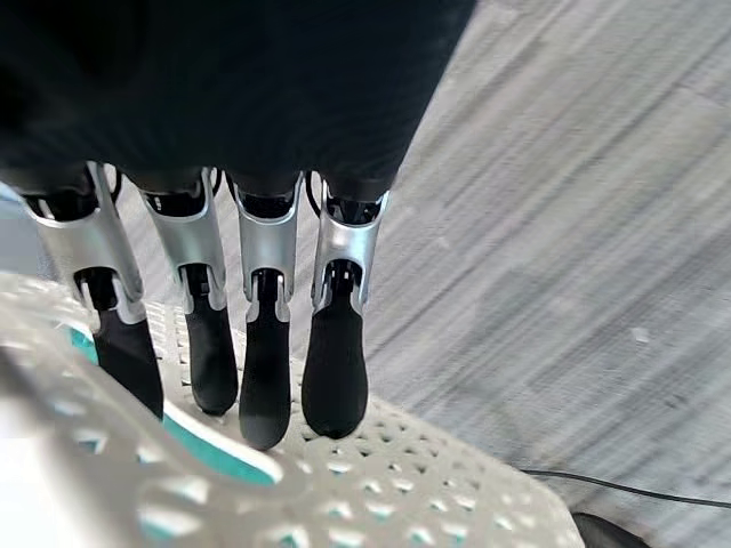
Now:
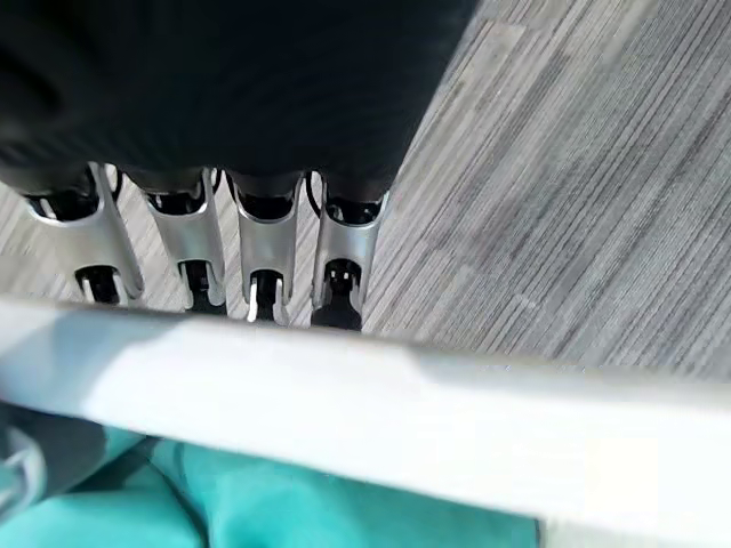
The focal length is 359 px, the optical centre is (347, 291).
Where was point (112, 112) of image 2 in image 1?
on the gripper
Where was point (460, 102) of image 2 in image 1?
hidden
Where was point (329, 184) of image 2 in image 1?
on the gripper
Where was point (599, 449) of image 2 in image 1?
out of view
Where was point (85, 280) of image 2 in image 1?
on the gripper
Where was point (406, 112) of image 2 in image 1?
on the gripper
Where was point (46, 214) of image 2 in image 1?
on the gripper
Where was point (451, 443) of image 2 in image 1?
out of view
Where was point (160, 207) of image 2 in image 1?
on the gripper
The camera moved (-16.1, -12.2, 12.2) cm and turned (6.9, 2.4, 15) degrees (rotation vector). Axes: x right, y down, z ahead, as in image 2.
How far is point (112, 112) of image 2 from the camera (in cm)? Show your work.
In image 1: it moves with the camera, so can't triangulate
Depth by eye ≈ 4.4 cm
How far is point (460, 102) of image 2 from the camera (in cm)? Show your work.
In image 1: hidden, so can't triangulate
Depth by eye ≈ 69.1 cm
